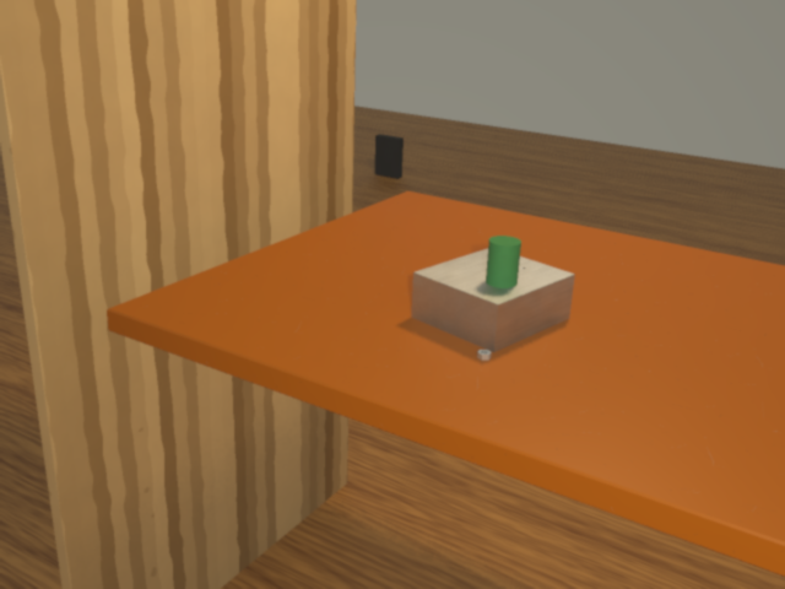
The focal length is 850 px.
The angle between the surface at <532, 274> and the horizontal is 0°.
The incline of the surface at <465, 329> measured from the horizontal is 90°.
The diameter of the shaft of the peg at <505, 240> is 3.6 centimetres.
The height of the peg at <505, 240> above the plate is 5.0 centimetres.
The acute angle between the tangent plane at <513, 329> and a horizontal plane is 90°.
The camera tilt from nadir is 68°.
